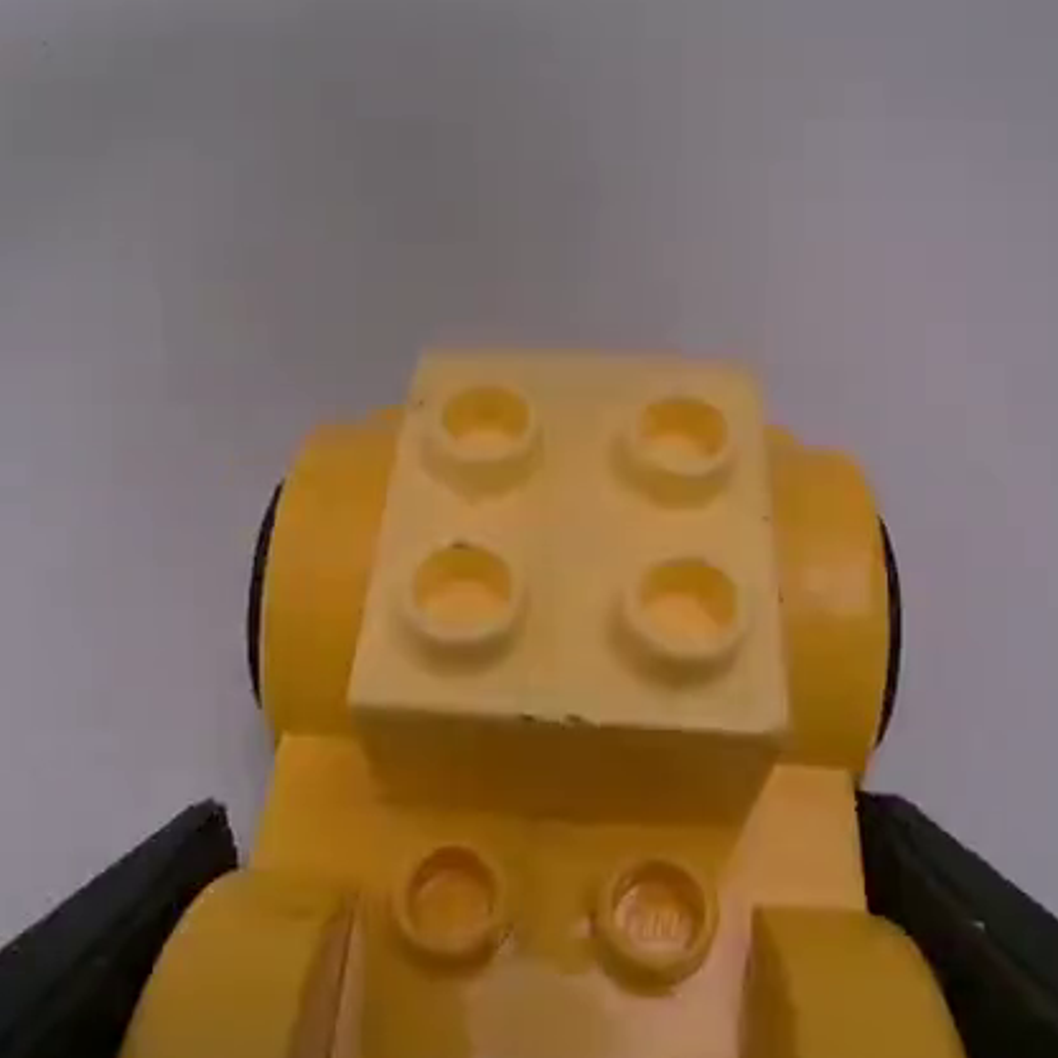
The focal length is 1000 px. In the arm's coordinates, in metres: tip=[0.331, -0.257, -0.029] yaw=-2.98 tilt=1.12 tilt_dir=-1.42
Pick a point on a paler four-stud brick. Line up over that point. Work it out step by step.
Paler four-stud brick: pixel (576, 542)
Where the gripper would land: (545, 855)
Offset right in the picture ≈ 0.002 m
Offset up in the picture ≈ 0.014 m
Picture right, in the arm's axes = (cos(yaw), sin(yaw)) = (cos(-2.98), sin(-2.98)) = (-0.987, -0.161)
Picture up, in the arm's axes = (-sin(yaw), cos(yaw)) = (0.161, -0.987)
Move = offset right × picture right + offset up × picture up = 0.002 × (-0.987, -0.161) + 0.014 × (0.161, -0.987) = (0.000, -0.014) m
Target = tip + move = (0.331, -0.257) + (0.000, -0.014) = (0.331, -0.271) m
Distance to move = √(0.000² + (-0.014)²) = 0.014 m
Lined up before the move (within 0.02 m)? 0.014 < 0.02, so yes
